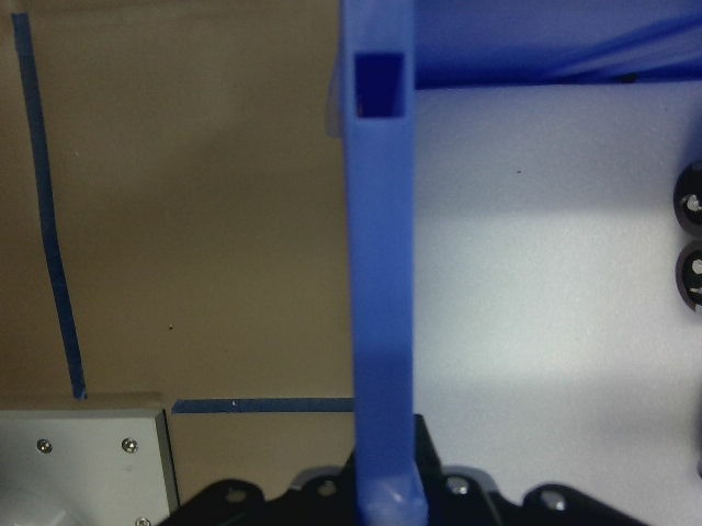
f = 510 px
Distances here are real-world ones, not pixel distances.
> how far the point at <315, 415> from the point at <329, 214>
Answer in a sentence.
The distance of the point at <315, 415> from the point at <329, 214> is about 13.3 cm.
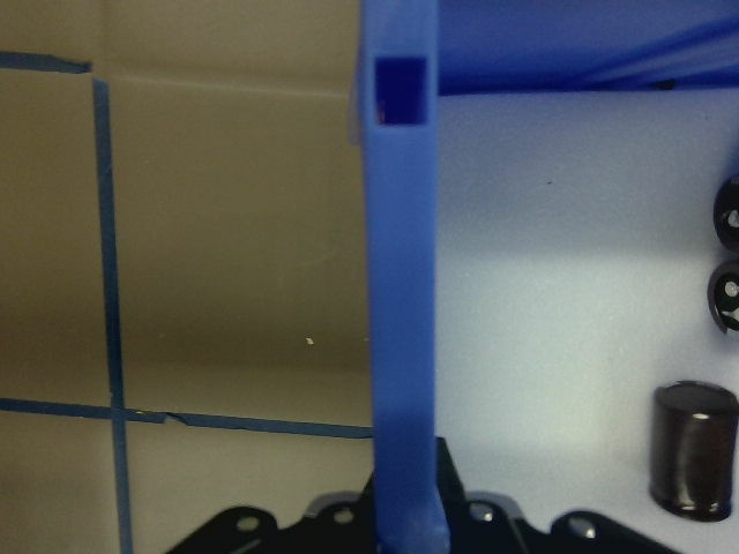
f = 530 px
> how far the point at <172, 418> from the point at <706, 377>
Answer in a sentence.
The distance of the point at <172, 418> from the point at <706, 377> is about 35.3 cm.
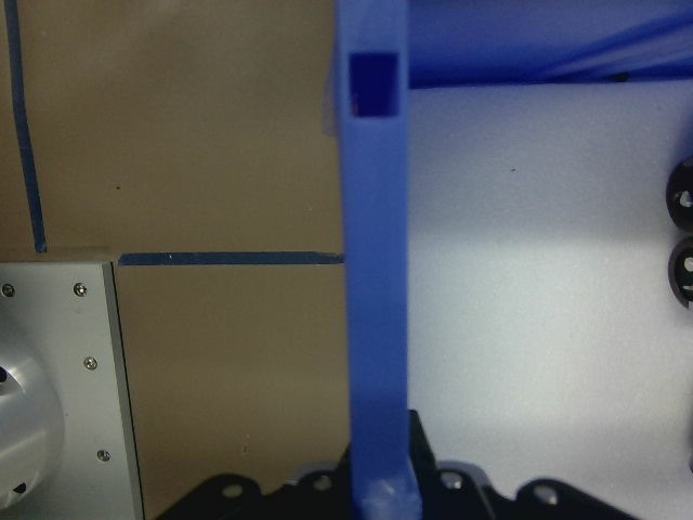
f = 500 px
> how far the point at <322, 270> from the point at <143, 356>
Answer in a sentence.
The distance of the point at <322, 270> from the point at <143, 356> is about 16.3 cm.
